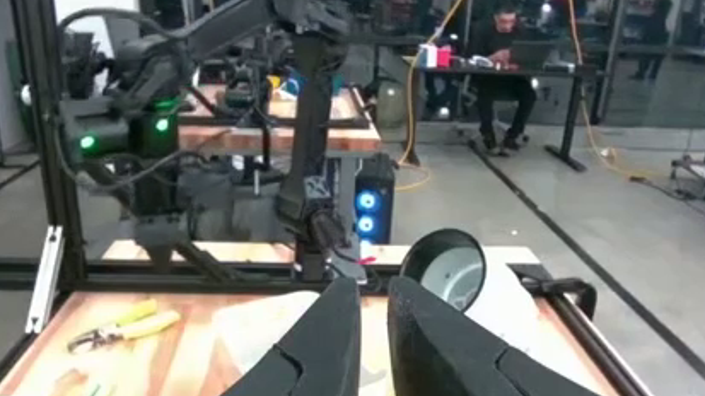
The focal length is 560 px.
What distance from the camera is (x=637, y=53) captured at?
427.4 centimetres

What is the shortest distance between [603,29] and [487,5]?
0.85 m

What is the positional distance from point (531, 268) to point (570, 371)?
0.23m

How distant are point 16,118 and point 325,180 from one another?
3574 mm

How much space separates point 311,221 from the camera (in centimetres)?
80.8

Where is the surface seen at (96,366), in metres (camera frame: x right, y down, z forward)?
(-0.308, 0.202, 0.647)

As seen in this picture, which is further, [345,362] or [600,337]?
[600,337]

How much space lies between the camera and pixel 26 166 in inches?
141.11

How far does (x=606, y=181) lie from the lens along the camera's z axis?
12.868ft

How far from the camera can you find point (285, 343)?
0.247 ft

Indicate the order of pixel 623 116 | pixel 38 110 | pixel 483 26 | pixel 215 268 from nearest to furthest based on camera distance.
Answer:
pixel 38 110 < pixel 215 268 < pixel 483 26 < pixel 623 116

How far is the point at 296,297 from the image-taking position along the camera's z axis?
800 millimetres

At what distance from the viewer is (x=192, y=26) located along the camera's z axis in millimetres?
621

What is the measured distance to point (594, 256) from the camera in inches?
108.60

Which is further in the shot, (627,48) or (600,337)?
(627,48)

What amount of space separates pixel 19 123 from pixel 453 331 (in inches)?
166.36

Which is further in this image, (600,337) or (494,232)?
(494,232)

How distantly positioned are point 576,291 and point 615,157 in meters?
3.99

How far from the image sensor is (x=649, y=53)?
4.25m

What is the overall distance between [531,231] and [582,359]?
2.36m

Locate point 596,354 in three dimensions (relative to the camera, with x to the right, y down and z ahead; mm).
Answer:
(312, 200, 714)

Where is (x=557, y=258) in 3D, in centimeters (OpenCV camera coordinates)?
(98.5, 29.4, 270.6)

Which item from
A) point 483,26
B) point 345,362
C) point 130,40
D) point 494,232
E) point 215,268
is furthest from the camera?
point 483,26
